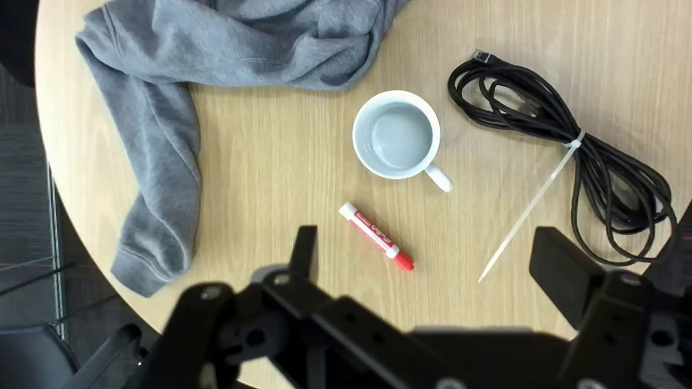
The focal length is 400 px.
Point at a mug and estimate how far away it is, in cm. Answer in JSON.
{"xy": [397, 123], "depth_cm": 49.6}
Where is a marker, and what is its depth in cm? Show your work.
Pixel: (349, 212)
Endpoints: (343, 206), (412, 269)
Apparent size = sqrt((412 - 343)**2 + (269 - 206)**2) = 93 px
Actual size ~ 12.0 cm
Distance = focal length * actual size / apparent size = 400 * 12.0 / 93 = 51.6 cm
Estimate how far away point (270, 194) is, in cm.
55.1
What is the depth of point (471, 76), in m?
0.465
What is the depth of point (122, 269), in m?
0.567
